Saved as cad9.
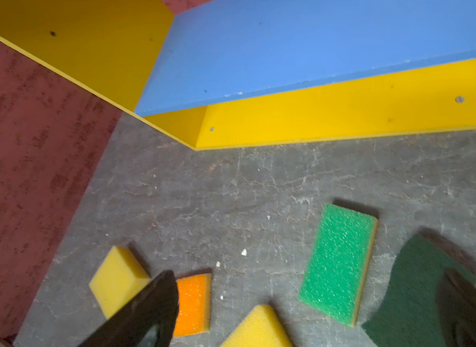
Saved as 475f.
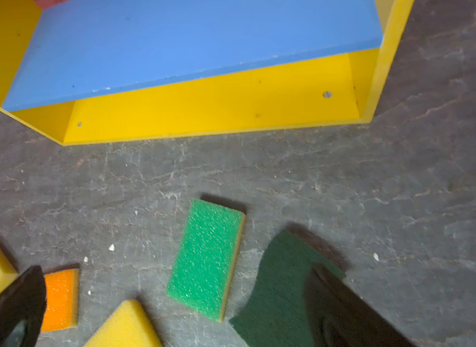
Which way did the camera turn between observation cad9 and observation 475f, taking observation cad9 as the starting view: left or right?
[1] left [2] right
[2] right
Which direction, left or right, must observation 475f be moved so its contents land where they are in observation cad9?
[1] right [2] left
[1] right
